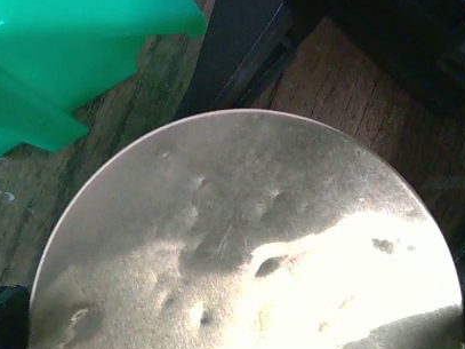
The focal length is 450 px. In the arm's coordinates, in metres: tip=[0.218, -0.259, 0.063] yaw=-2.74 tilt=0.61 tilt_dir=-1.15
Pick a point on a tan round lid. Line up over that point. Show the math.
Tan round lid: at (245, 269)
Where the gripper would land: (240, 311)
Error right in the image ~ 0.001 m
Error up in the image ~ 0.009 m
Image right, in the arm's axes = (cos(yaw), sin(yaw)) = (cos(-2.74), sin(-2.74)) = (-0.920, -0.391)
Image up, in the arm's axes = (-sin(yaw), cos(yaw)) = (0.391, -0.920)
Move = error right * image right + error up * image up = 0.001 * (-0.920, -0.391) + 0.009 * (0.391, -0.920) = (0.003, -0.009) m
Goal = tip + move = (0.218, -0.259) + (0.003, -0.009) = (0.221, -0.268) m
Length of the move = sqrt(0.003**2 + (-0.009)**2) = 0.009 m
Already lined up (within 0.02 m)? 0.009 < 0.02, so yes
